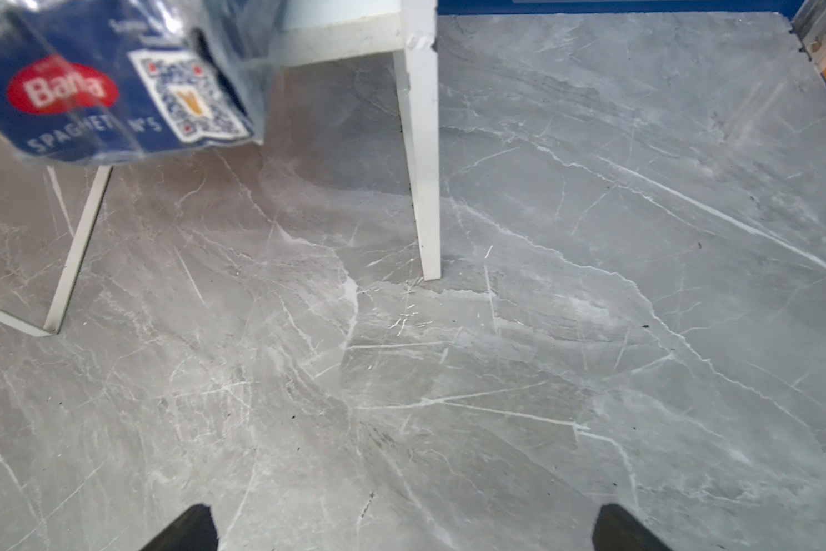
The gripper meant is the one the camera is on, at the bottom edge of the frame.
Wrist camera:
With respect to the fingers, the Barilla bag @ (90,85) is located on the left.
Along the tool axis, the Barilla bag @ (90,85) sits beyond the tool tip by 0.036 metres.
